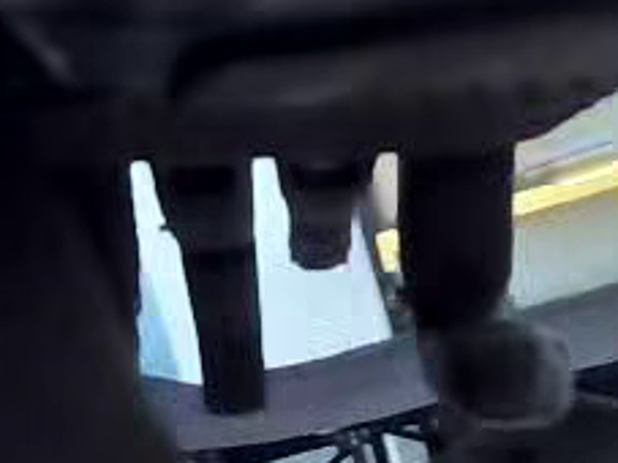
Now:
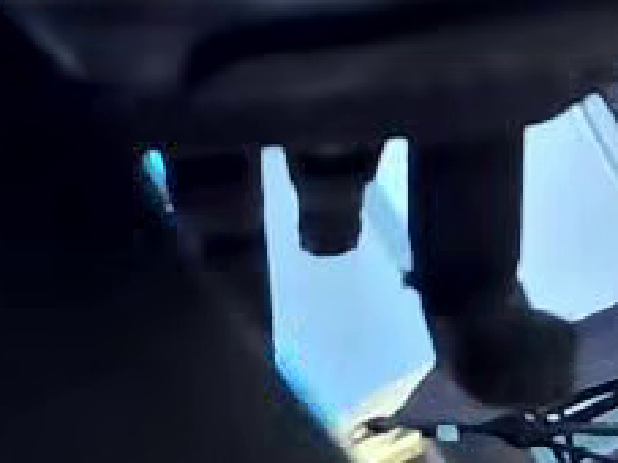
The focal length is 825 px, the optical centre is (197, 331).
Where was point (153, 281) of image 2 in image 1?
moved
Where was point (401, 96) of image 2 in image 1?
on the gripper
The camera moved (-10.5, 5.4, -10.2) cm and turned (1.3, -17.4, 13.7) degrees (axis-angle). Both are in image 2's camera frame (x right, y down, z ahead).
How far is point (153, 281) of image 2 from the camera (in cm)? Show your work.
In image 1: it moved, so can't triangulate
Depth by eye ≈ 6.5 cm
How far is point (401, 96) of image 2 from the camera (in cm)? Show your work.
In image 1: it moves with the camera, so can't triangulate
Depth by eye ≈ 6.6 cm
